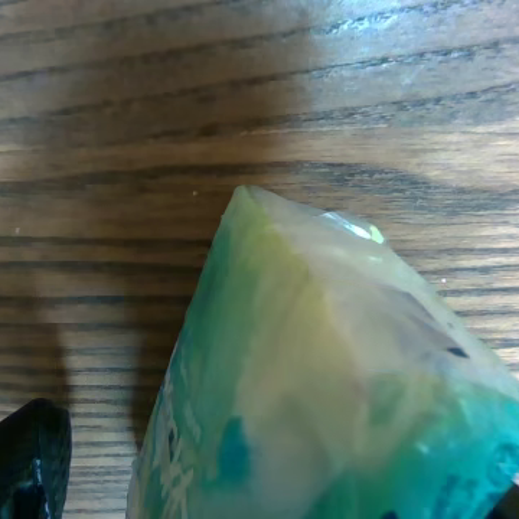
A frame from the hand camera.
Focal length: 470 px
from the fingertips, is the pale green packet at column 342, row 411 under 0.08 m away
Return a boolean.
true

